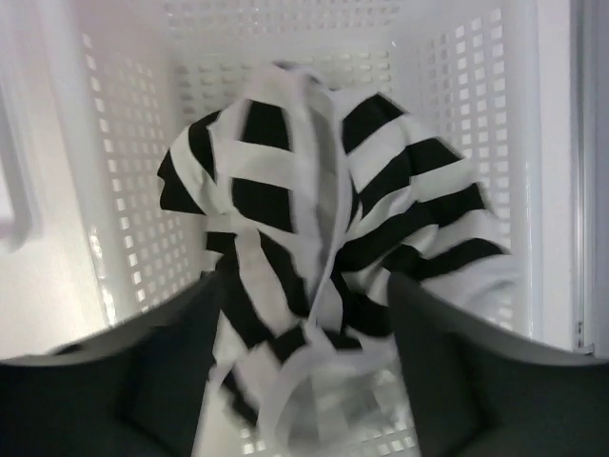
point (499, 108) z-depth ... 24.2cm.
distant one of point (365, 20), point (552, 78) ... Point (552, 78).
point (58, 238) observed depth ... 27.9cm.
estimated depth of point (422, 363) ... 10.3cm.
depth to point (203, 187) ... 22.8cm.
